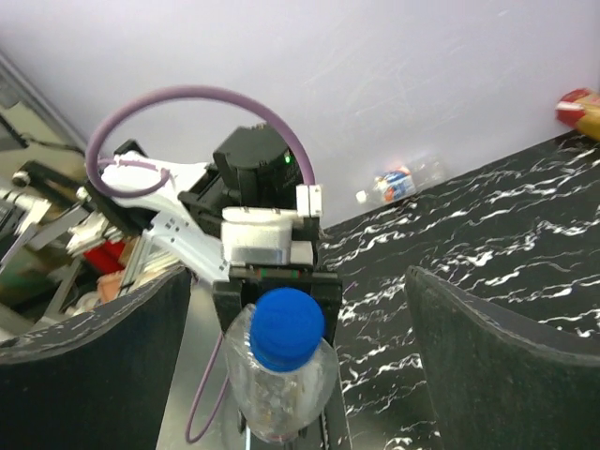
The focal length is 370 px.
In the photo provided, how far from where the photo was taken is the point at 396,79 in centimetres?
71.6

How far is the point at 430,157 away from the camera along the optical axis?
2.683 ft

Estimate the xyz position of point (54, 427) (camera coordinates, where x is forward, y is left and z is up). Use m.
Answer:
(0.068, 0.047, -0.037)

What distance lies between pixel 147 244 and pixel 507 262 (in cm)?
100.2

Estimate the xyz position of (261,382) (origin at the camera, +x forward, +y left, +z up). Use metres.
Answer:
(0.167, 0.019, -0.070)

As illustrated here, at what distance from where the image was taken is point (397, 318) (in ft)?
2.06

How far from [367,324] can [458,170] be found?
0.42m

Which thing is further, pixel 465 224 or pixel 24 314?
pixel 24 314

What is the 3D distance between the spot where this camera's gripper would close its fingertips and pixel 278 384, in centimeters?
5.3

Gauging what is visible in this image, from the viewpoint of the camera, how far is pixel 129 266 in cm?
110.3

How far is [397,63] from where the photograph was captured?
69.7 centimetres

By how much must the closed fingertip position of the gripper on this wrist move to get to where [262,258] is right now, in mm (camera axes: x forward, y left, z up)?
(70, 23, 2)

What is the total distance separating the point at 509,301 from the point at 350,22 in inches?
21.33

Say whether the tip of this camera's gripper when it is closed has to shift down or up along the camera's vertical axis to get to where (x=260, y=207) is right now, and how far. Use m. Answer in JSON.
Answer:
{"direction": "up", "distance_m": 0.037}

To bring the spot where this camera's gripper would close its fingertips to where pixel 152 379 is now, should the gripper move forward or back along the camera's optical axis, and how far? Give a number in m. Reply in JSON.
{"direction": "back", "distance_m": 0.040}

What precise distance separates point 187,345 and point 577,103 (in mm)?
941

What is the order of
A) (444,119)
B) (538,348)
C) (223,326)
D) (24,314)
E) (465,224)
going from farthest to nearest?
(24,314) > (444,119) > (465,224) > (223,326) > (538,348)

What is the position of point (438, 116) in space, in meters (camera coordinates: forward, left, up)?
(0.769, -0.283, 0.236)

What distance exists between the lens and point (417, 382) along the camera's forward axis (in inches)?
21.30

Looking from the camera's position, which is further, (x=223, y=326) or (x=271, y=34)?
(x=271, y=34)

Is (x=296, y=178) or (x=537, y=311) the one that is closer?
(x=296, y=178)

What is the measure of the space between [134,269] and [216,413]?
588 millimetres

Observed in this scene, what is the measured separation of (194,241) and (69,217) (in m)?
0.41

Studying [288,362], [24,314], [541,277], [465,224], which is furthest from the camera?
[24,314]

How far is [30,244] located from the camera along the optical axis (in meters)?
0.82

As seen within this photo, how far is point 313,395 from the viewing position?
17.6 cm

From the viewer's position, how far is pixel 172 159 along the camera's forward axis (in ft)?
2.61
